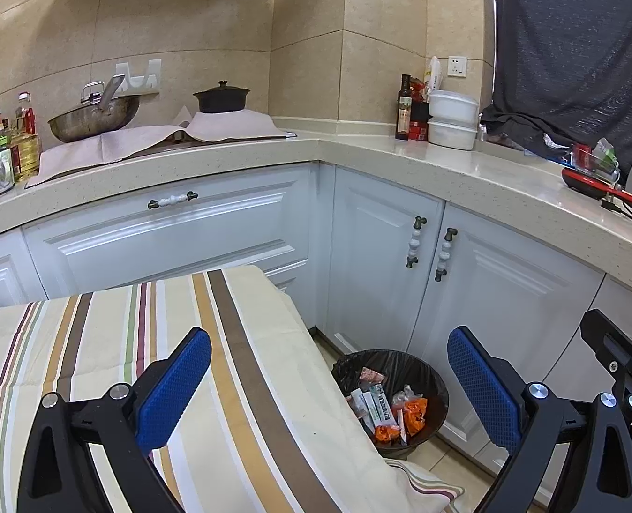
Q: Give me the range from the camera to the spot at 389,141.
A: 30.8 inches.
Q: Let me know the depth of the spot at 407,375.
A: 25.5 inches.
Q: Compute the depth of the spot at 500,393 in camera coordinates.
A: 2.7 inches.
Q: What's the difference between how far the spot at 463,57 is and how far the spot at 438,392 is from the camera?
A: 9.6 inches.
Q: distance from camera to the spot at 286,152?
A: 27.6 inches.
Q: Please tell me the depth of the spot at 548,125 as seen from the camera.
A: 26.0 inches.
Q: Straight-line distance, the spot at 438,392 to the spot at 548,125?
A: 35.6 inches.
